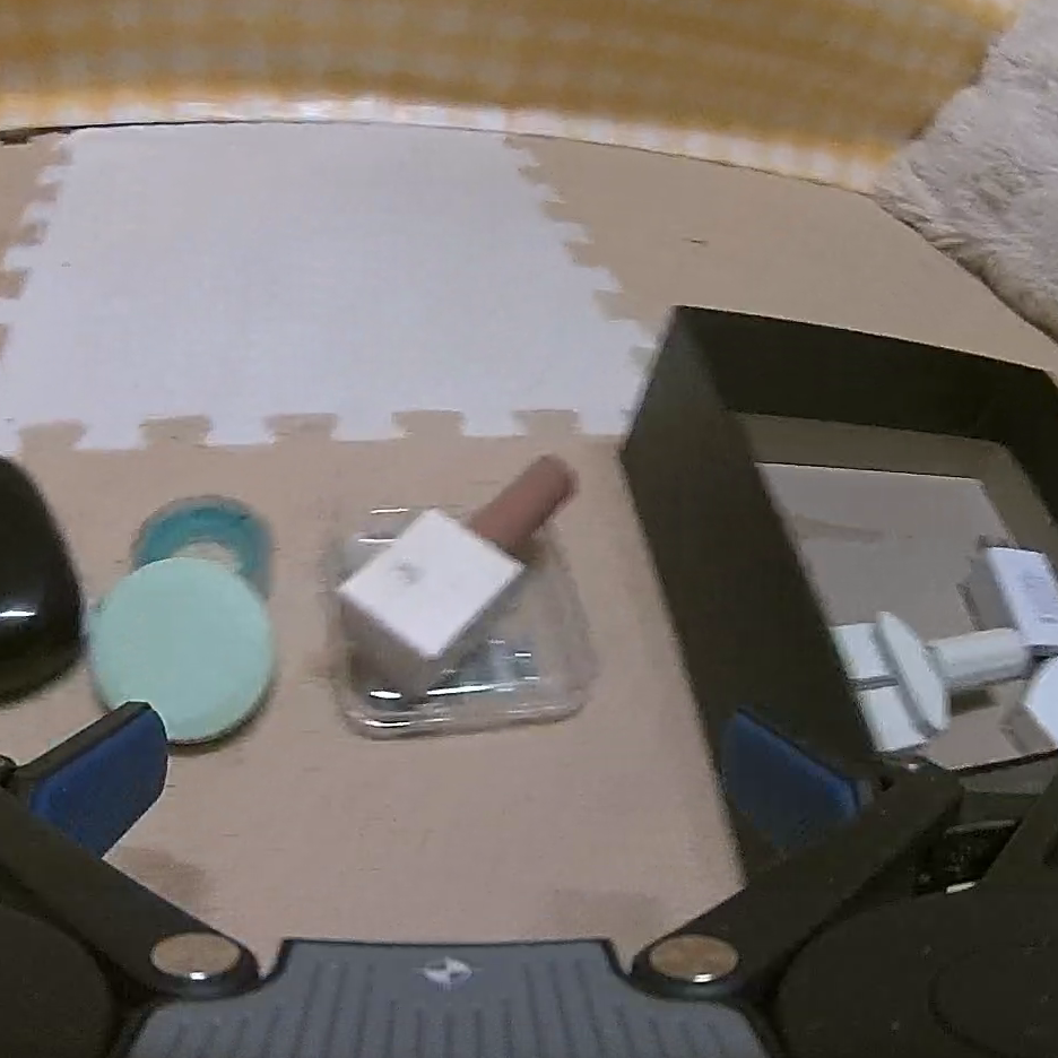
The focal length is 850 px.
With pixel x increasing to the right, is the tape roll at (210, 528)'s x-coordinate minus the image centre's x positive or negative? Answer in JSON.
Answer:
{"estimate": "negative"}
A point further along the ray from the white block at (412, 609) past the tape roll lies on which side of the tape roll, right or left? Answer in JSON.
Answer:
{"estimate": "left"}
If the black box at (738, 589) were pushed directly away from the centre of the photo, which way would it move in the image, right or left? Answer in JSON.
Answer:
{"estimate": "right"}
